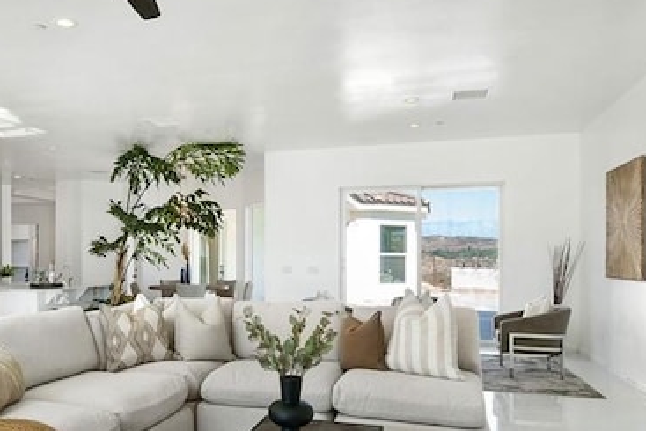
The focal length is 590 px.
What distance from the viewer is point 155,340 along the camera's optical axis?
13.1ft

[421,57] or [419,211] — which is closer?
[421,57]

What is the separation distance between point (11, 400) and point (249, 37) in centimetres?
294

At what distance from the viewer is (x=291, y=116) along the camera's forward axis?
682cm

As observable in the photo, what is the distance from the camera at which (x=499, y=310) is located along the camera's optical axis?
27.4ft

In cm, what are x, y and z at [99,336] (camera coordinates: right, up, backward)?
(-151, -82, -376)

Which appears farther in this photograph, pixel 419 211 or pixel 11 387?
pixel 419 211

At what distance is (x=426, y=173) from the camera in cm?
855

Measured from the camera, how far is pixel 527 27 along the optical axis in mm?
4412

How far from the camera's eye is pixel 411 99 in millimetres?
6235

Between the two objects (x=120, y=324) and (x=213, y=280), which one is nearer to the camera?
(x=120, y=324)

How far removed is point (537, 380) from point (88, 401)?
4.74 metres

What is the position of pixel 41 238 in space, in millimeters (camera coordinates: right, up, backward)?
(-7442, -582, -14639)

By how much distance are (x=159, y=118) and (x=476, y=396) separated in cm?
478

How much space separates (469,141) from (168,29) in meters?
5.30

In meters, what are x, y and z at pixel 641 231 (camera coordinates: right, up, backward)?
(2.80, -0.17, -5.74)

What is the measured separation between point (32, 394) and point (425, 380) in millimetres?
2271

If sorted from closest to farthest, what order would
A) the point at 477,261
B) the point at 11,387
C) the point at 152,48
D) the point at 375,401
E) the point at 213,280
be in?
the point at 11,387 → the point at 375,401 → the point at 152,48 → the point at 477,261 → the point at 213,280

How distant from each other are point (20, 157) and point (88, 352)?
19.8 feet

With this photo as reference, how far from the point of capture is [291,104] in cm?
628

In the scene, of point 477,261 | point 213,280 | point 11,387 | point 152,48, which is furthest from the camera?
point 213,280

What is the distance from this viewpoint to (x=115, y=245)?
6.11 metres

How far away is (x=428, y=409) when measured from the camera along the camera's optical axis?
3.34m
